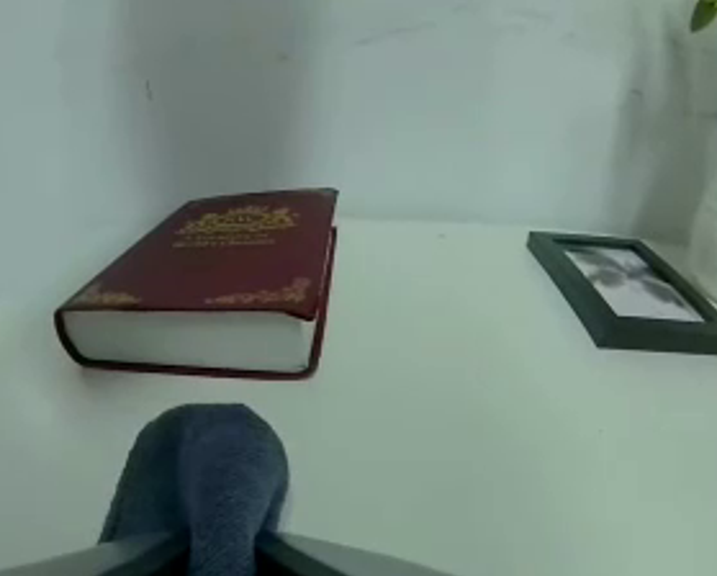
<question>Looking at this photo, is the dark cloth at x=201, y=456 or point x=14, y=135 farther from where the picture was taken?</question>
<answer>point x=14, y=135</answer>
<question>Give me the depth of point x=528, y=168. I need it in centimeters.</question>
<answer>39.4</answer>
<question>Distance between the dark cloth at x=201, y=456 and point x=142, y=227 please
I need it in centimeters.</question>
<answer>43.2</answer>
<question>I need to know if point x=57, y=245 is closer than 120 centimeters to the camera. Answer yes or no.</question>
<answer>Yes</answer>
